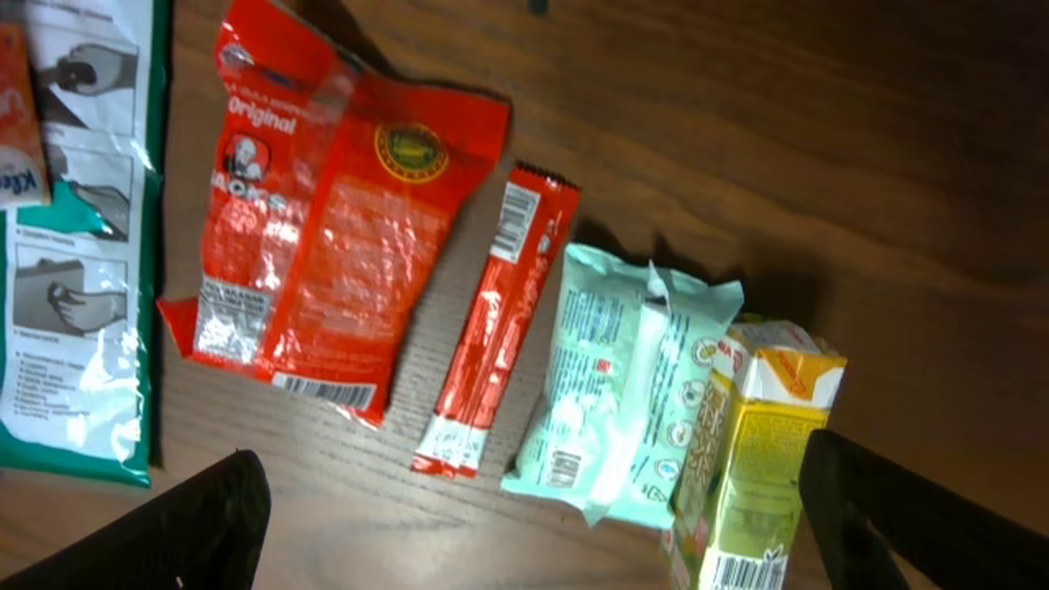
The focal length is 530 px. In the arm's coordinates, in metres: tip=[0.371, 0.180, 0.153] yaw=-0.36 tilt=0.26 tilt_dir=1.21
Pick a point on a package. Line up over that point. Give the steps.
Package: at (643, 317)
Going straight down, the gripper lands at: (521, 313)
Error right in the picture ≈ 0.052 m
Error up in the picture ≈ 0.003 m
Picture right, in the arm's axes = (cos(yaw), sin(yaw)) = (cos(-0.36), sin(-0.36)) = (0.936, -0.352)
Picture up, in the arm's axes = (-sin(yaw), cos(yaw)) = (0.352, 0.936)
Move = error right × picture right + error up × picture up = 0.052 × (0.936, -0.352) + 0.003 × (0.352, 0.936) = (0.050, -0.015) m
New position = tip + move = (0.371, 0.180) + (0.050, -0.015) = (0.421, 0.165) m
Length of the move = √(0.050² + (-0.015)²) = 0.052 m
Already lined up (within 0.02 m)? 0.052 ≥ 0.02, so no
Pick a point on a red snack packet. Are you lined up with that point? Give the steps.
Red snack packet: at (354, 158)
Going straight down, the gripper lands at: (521, 313)
Error right in the picture ≈ -0.063 m
Error up in the picture ≈ 0.067 m
Picture right, in the arm's axes = (cos(yaw), sin(yaw)) = (cos(-0.36), sin(-0.36)) = (0.936, -0.352)
Picture up, in the arm's axes = (-sin(yaw), cos(yaw)) = (0.352, 0.936)
Move = error right × picture right + error up × picture up = -0.063 × (0.936, -0.352) + 0.067 × (0.352, 0.936) = (-0.035, 0.085) m
New position = tip + move = (0.371, 0.180) + (-0.035, 0.085) = (0.336, 0.265) m
Length of the move = √((-0.035)² + 0.085²) = 0.092 m
Lined up (within 0.02 m)? 0.092 ≥ 0.02, so no
